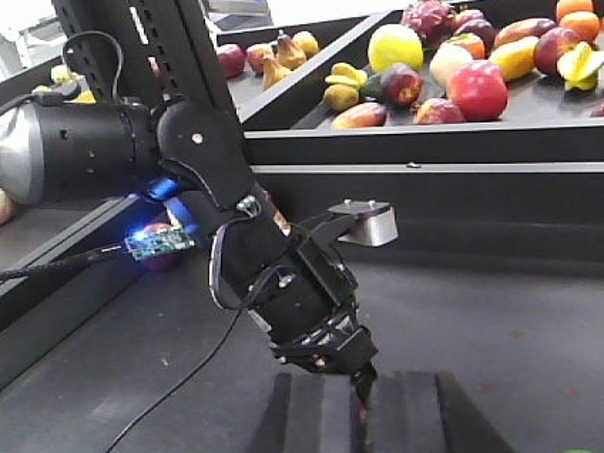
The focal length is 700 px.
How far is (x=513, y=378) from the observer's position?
60.3 cm

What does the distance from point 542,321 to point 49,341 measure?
0.568 meters

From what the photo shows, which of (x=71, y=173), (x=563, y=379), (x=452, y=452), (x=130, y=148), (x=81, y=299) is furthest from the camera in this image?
(x=81, y=299)

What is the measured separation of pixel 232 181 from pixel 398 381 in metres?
0.403

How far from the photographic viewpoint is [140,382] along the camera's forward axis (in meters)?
0.753

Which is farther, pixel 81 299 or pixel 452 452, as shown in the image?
pixel 81 299

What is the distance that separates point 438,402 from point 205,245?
0.413 m

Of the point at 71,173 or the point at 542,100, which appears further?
the point at 542,100

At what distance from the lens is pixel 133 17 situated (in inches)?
36.42

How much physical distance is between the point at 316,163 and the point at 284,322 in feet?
1.891

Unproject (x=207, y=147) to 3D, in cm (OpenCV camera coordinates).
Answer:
(-6.6, -5.5, 49.7)

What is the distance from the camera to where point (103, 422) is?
71.2 cm

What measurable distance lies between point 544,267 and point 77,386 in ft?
1.699

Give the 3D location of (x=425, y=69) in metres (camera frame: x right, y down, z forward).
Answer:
(0.244, -0.313, 1.383)

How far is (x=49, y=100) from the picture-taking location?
451 millimetres

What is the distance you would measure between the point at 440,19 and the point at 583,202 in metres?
0.796

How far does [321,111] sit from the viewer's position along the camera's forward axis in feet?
4.483

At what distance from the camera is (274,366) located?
708 mm

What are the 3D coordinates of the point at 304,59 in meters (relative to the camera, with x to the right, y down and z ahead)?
(0.005, -0.391, 1.649)

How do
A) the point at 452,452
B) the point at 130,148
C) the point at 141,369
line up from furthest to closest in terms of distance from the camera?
1. the point at 141,369
2. the point at 130,148
3. the point at 452,452

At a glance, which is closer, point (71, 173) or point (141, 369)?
point (71, 173)

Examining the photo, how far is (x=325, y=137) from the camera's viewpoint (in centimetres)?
104.8

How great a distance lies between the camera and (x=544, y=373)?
0.597 meters
